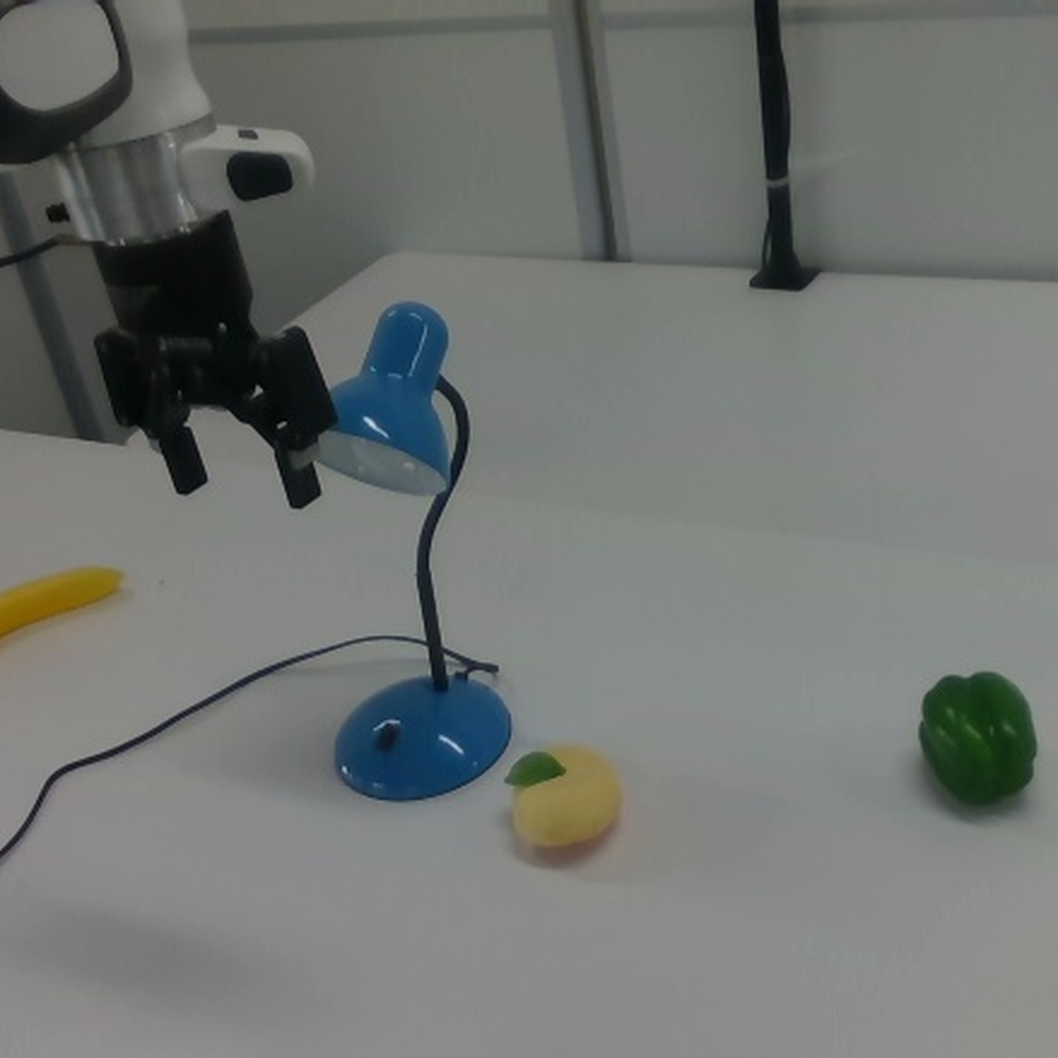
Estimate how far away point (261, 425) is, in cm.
81.8
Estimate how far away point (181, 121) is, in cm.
75.6
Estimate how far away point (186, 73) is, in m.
0.75
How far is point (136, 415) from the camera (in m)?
0.87
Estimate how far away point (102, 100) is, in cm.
69.1
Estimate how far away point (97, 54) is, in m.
0.68
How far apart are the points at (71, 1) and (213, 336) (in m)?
0.19
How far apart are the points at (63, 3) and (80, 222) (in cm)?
12.8
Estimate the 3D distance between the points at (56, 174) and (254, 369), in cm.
14.2
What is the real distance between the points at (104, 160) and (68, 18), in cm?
8.3
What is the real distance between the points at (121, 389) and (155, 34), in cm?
21.9
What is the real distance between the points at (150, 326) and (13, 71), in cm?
16.6
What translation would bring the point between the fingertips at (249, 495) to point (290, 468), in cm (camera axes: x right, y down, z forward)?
3.4, -1.3, -4.3
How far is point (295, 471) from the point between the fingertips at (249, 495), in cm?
5.7
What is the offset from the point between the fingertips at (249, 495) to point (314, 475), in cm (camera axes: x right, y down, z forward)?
4.6, -0.9, -3.5
